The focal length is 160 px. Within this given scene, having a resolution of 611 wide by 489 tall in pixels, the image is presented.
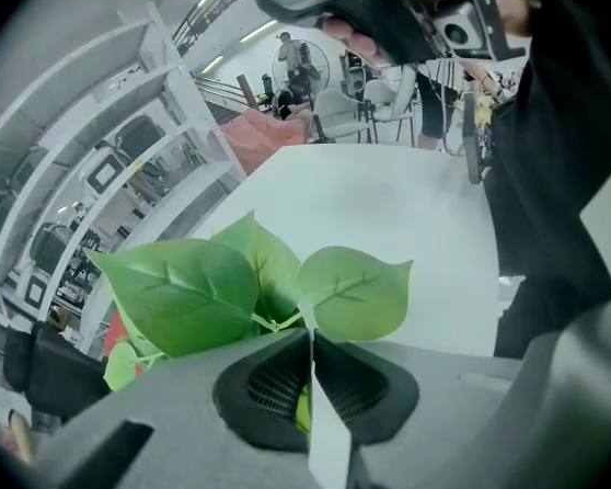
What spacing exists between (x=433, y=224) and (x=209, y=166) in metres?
1.751

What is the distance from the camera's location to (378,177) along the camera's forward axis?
32.7cm

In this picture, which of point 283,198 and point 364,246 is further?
point 283,198

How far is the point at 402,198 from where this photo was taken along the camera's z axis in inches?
10.87

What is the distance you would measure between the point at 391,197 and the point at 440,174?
0.143 m

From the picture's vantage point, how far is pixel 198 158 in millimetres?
1461

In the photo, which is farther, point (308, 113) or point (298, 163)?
point (308, 113)

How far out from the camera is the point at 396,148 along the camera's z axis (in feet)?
1.218

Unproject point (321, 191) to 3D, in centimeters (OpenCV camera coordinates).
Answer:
(3.4, -11.6, 35.1)

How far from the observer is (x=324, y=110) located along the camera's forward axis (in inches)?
56.81

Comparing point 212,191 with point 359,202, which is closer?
point 359,202

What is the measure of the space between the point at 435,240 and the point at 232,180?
1.835 meters

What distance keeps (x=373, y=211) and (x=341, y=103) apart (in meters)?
1.830

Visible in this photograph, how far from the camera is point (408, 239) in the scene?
0.753ft

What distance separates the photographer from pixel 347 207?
11.91 inches

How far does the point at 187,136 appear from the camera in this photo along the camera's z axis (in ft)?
4.130

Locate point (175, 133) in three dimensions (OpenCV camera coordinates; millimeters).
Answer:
(-850, -726, 804)

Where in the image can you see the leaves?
(252, 291)
